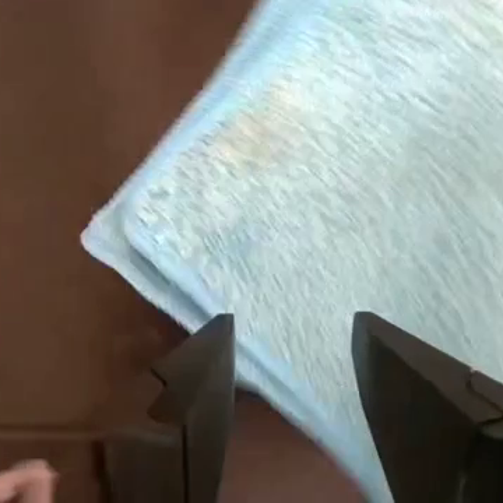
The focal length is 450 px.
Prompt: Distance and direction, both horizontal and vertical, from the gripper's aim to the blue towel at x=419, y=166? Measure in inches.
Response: 1.8 inches right; 1.2 inches up

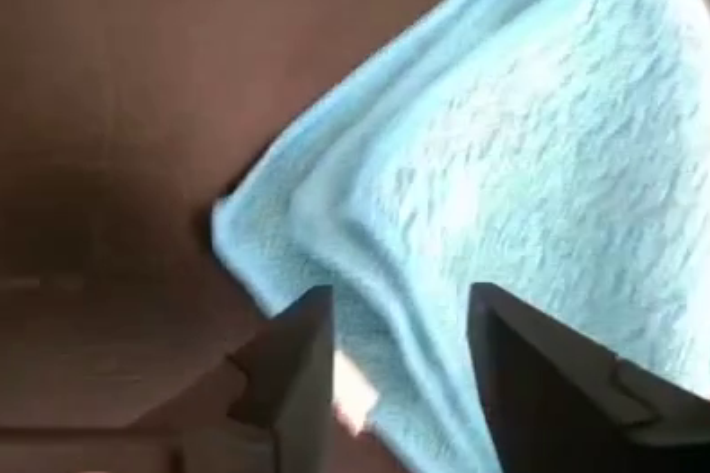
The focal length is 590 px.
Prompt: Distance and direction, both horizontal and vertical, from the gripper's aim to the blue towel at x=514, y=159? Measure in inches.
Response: 1.4 inches right; 0.5 inches up

